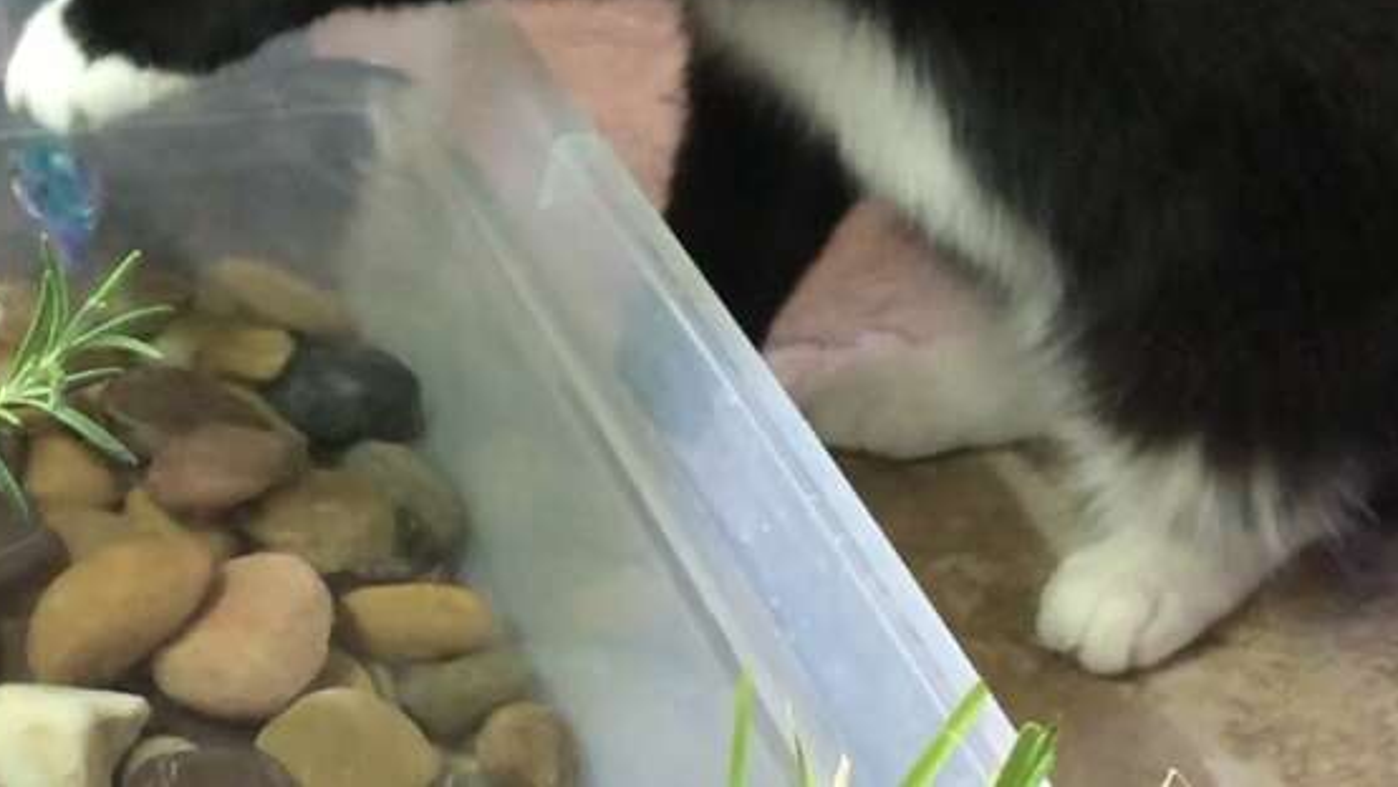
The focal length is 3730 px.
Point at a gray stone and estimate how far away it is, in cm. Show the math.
Location: (349, 394)
Opposite edges: (271, 382), (420, 404)
Span in the image = √((420 − 271)² + (404 − 382)²) = 151 px
Real span ≈ 3.4 cm
Distance from the camera = focal length × real span / span in the image = 3730 × 3.4 / 151 = 84.0 cm
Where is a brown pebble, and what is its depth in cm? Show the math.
Location: (117, 609)
Opposite edges: (31, 667), (205, 548)
Span in the image = √((205 − 31)² + (667 − 548)²) = 211 px
Real span ≈ 4.4 cm
Distance from the camera = focal length × real span / span in the image = 3730 × 4.4 / 211 = 77.8 cm
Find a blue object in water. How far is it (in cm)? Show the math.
Location: (56, 195)
Opposite edges: (34, 139), (84, 253)
Span in the image = √((84 − 34)² + (253 − 139)²) = 124 px
Real span ≈ 3.0 cm
Distance from the camera = focal length × real span / span in the image = 3730 × 3.0 / 124 = 90.2 cm
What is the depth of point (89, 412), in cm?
82.6
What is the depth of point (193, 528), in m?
0.804
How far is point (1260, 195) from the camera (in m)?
0.822
